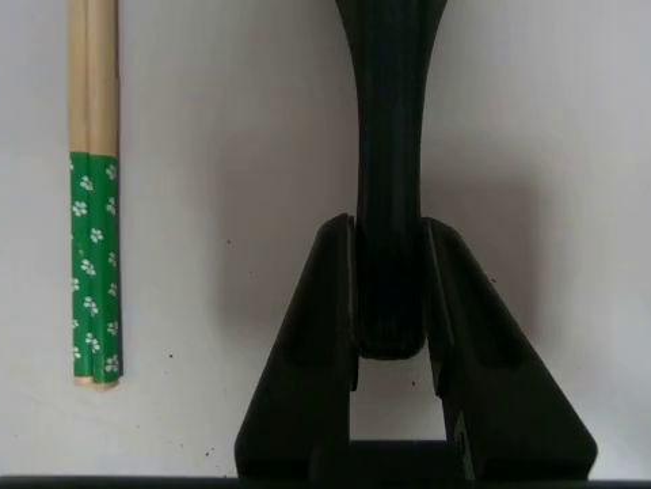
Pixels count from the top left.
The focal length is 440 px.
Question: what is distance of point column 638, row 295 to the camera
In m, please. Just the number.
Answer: 0.136

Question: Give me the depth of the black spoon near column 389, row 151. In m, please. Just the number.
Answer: 0.116

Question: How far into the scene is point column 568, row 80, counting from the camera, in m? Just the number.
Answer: 0.135

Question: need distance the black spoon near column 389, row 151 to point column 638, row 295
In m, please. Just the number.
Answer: 0.095

